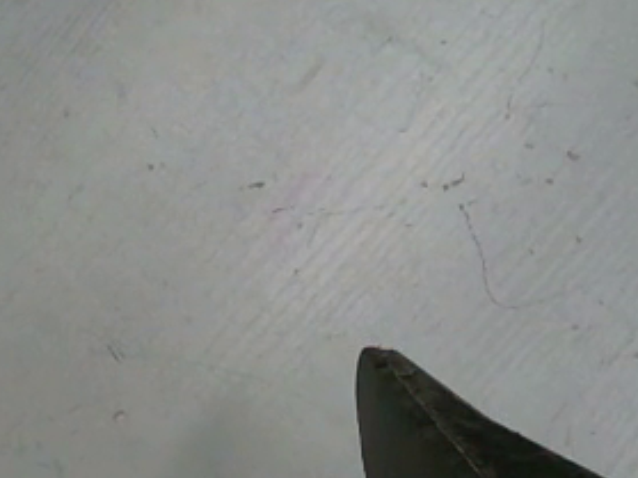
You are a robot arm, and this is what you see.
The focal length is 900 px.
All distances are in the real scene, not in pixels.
- Estimate the distance that separates the point at <273, 30> and the point at <122, 78>. A rough figure will do. Spell it out.
- fifty millimetres
- What's the as-the-crow-flies distance from the point at <568, 314> to the point at <344, 152>? A rough figure will do. Spell it out.
- seventy-eight millimetres
- Give the depth of the point at <122, 78> relative to the camera. A rough figure will do. Spell it out.
- two hundred eighty-three millimetres
- Which one is closer up, the point at <538, 463> or the point at <344, 152>?
- the point at <538, 463>
- Straight-line distance, the point at <106, 467> to the point at <616, 92>? A rough figure will do. Spell it out.
- one hundred eighty-three millimetres
- Need depth of the point at <616, 92> from the camera. A rough figure will do. Spell it out.
- two hundred sixty-five millimetres
- In this picture, how far from the camera is the point at <568, 314>? A rough figure will do. Spell it out.
- two hundred fifty-seven millimetres
